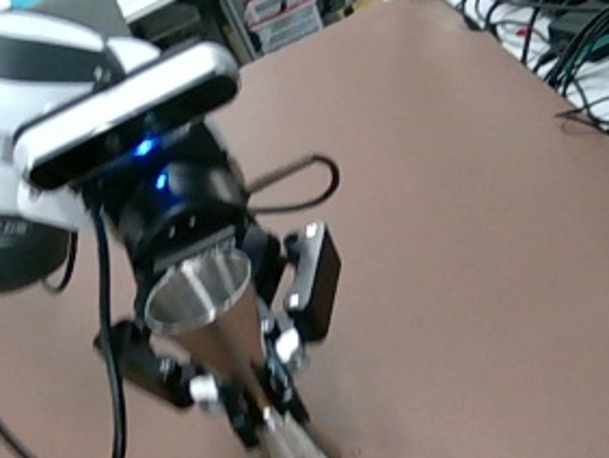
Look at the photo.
Q: what is distance of the metal cup at (x=199, y=288) to the camera
A: 30.8 cm
Q: Estimate depth: the surface at (x=173, y=201).
A: 35.0 cm
Q: Compute the depth of the surface at (x=50, y=346) in camera coordinates.
A: 94.0 cm
